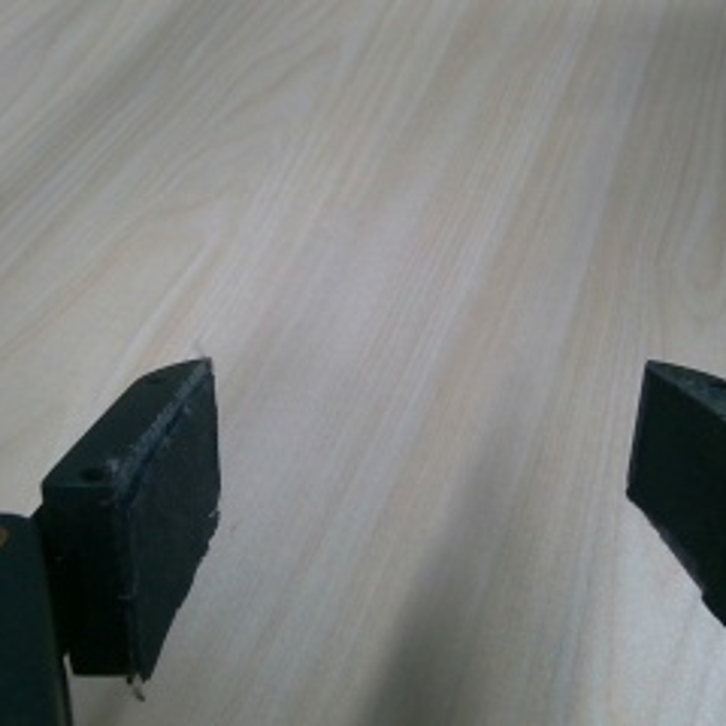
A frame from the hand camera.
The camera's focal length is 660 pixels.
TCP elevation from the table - 63 mm
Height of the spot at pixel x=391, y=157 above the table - 0 mm
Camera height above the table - 162 mm
